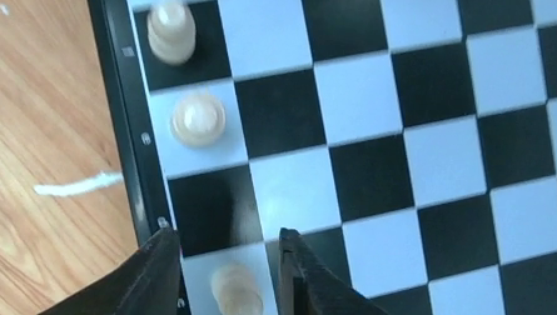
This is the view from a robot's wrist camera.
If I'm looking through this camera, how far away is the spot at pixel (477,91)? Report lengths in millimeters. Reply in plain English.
The distance between the lens and the spot at pixel (477,91) is 224 millimeters.
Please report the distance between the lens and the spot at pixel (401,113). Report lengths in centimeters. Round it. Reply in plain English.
The range from the camera to the spot at pixel (401,113) is 22 centimeters.
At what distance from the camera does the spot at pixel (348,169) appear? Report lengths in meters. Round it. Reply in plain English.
The camera is separated from the spot at pixel (348,169) by 0.21 meters.
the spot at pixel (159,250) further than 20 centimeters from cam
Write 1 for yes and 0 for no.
0
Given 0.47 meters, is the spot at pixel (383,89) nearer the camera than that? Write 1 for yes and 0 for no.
1
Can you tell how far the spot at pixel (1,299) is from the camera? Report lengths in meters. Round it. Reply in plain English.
From the viewpoint of this photo, the spot at pixel (1,299) is 0.20 meters away.
